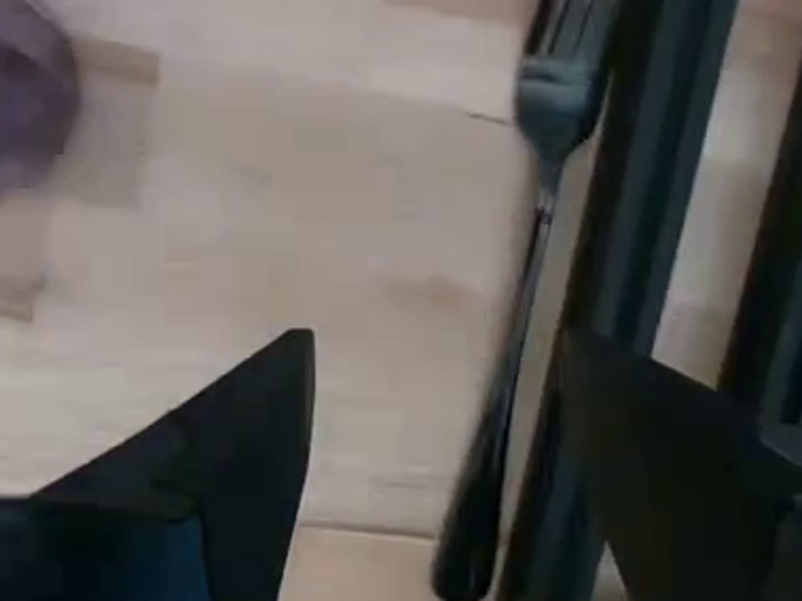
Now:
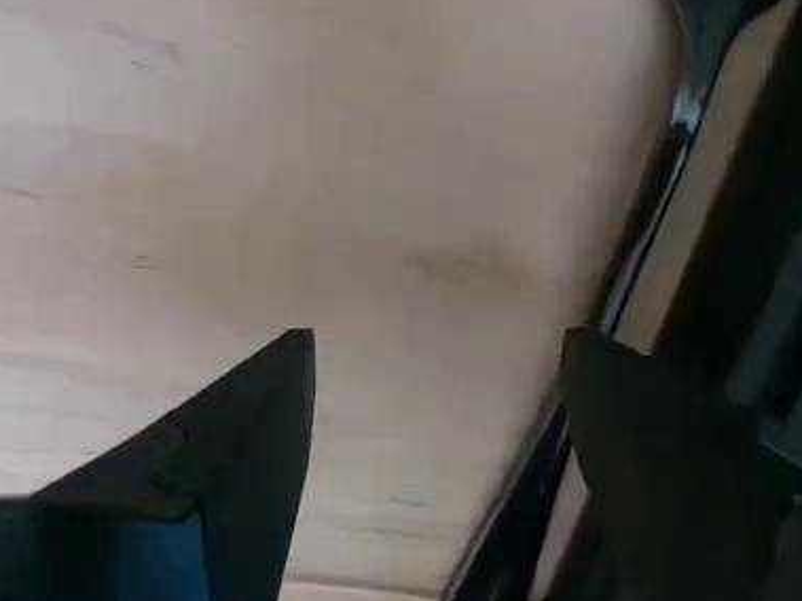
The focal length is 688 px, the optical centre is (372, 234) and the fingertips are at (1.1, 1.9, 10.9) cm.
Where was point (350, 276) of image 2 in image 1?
[354, 299]
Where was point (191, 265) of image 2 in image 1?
[266, 299]
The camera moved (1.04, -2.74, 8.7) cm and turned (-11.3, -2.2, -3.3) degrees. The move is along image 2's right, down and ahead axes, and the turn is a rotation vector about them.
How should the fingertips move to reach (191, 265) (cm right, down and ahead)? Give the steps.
Same point in image 1: (266, 299)
Lens distortion: small
Corrected for the turn = (266, 299) rotated by (11.3, 2.2, 3.3) degrees = (293, 157)
Parallax in y = 157 - 265 = -108 px
Pixels from centre = 157 - 234 = -77 px
Depth = (focal length × move down - pixels from centre × move ahead) / parallax = (688 × (-2.74) - (-77) × 8.7) / (-108) = (-1885.12 - (-669.9)) / (-108) = -1215.22 / (-108) = 11.3 cm
Right of the camera = (x - centre x) × depth / focal length = (191 - 372) × 11.3 / 688 = -3.0 cm
Down from the camera = (y - centre y) × depth / focal length = (265 - 234) × 11.3 / 688 = 0.5 cm
From the fingertips = (right, down, depth) - fingertips = (-3.0, 0.5, 11.3) - (1.1, 1.9, 10.9) = (-4.1, -1.4, 0.4) cm
Is that point where the fingertips would close? maybe
